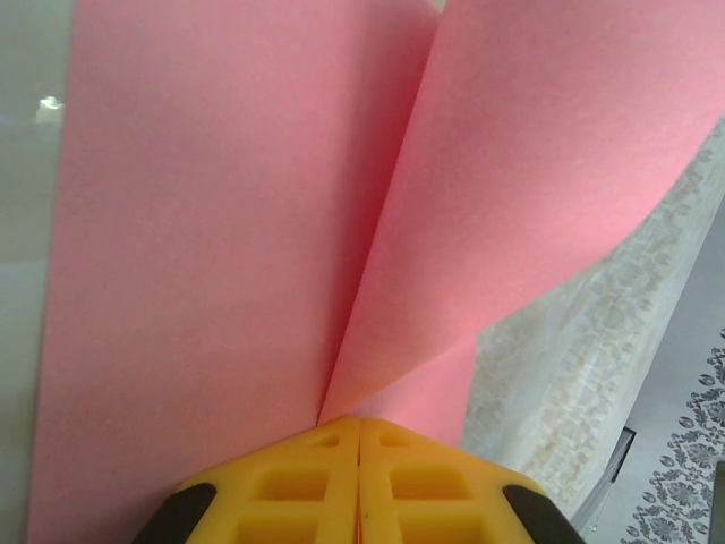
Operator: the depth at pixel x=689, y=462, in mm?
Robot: 533 mm
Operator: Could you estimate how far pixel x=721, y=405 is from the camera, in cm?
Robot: 50.1 cm
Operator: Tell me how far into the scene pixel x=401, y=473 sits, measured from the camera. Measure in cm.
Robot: 7.0 cm
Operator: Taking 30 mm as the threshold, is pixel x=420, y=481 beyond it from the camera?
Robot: Yes
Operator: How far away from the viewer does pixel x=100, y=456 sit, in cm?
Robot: 5.6 cm
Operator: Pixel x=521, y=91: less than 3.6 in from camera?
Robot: Yes
